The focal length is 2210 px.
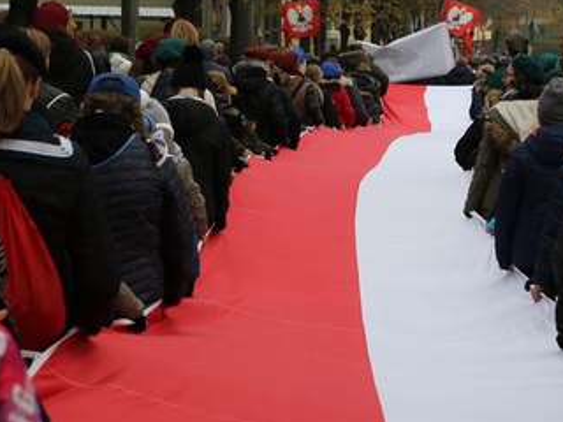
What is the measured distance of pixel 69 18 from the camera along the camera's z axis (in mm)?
15266

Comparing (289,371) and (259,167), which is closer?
(289,371)

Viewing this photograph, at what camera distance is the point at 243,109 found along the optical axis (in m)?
25.3

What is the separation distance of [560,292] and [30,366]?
12.2 feet

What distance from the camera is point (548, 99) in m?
14.1

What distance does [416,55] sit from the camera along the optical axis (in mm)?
59916

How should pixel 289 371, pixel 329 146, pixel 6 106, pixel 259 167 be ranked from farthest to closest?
pixel 329 146
pixel 259 167
pixel 289 371
pixel 6 106

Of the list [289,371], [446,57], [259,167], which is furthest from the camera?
[446,57]

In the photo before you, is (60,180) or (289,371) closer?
(60,180)

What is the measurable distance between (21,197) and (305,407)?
2.16 metres

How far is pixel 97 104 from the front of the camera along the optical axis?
10181 mm

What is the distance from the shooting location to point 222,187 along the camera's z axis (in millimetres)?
15445

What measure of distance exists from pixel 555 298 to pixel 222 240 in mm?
3012

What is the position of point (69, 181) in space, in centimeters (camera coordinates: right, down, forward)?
(-80, -11, 839)

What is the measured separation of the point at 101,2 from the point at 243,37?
24.7 m

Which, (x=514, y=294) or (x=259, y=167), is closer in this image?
(x=514, y=294)

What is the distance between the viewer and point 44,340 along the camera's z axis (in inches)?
335

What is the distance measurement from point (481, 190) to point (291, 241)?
1.74 meters

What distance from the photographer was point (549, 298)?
1359cm

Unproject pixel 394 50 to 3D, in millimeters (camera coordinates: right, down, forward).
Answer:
(3091, -4389, 60073)

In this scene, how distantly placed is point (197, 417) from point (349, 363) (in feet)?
8.79

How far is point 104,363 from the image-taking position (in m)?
9.46

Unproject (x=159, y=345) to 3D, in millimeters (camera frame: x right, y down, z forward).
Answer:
(-578, 637, 10481)
